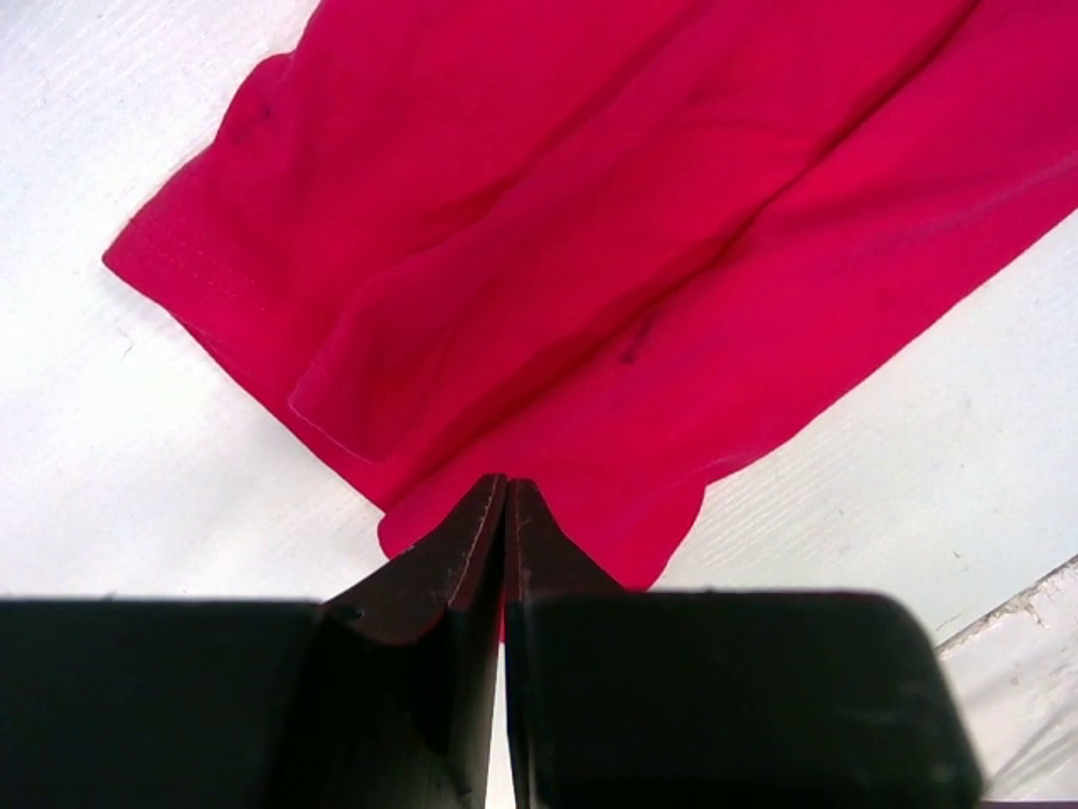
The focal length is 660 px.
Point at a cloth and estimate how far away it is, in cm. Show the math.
Pixel: (581, 251)
Opposite edges: (147, 293), (964, 293)
Size in pixels = 964 − 147 = 817 px
Actual size ≈ 28.3 cm
Distance from the camera = focal length × actual size / size in pixels = 660 × 28.3 / 817 = 22.9 cm
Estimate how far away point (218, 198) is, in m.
0.195
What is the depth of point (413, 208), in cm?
20.7
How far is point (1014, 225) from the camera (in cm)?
23.4
